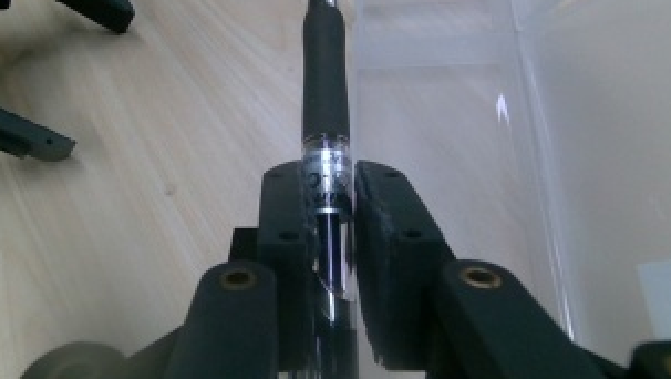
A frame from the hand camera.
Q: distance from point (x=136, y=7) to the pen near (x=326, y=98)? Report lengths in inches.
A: They're about 9.0 in apart.
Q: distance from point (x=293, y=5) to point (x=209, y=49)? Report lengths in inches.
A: They're about 2.1 in apart.
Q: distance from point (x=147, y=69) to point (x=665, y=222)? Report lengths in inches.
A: They're about 9.7 in apart.
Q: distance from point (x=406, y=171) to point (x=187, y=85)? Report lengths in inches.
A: They're about 4.8 in apart.
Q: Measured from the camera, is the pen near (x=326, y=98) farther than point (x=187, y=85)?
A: No
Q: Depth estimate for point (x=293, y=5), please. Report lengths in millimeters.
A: Point (x=293, y=5) sits about 262 mm away.
